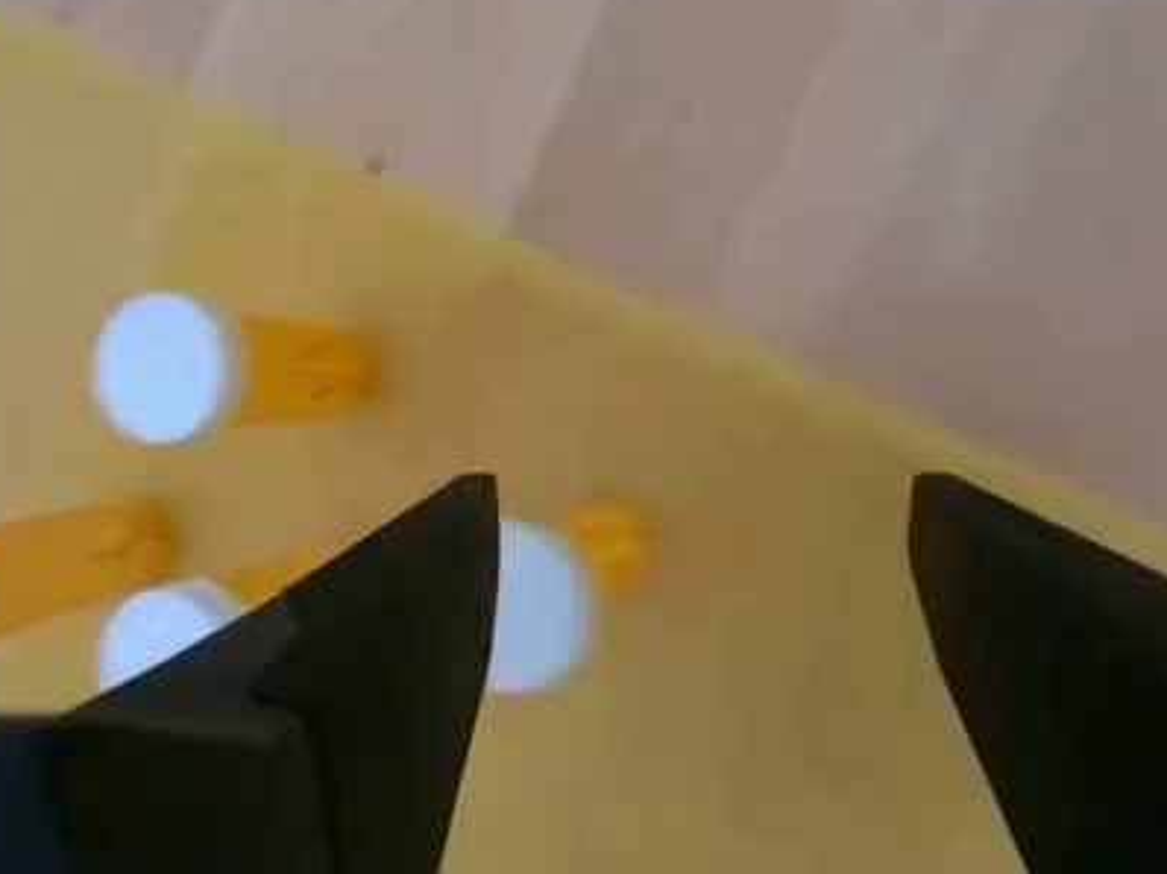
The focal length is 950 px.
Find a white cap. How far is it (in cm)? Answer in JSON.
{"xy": [168, 362], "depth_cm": 16.1}
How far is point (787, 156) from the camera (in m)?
0.20
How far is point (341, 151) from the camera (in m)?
0.22
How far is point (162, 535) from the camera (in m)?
0.23
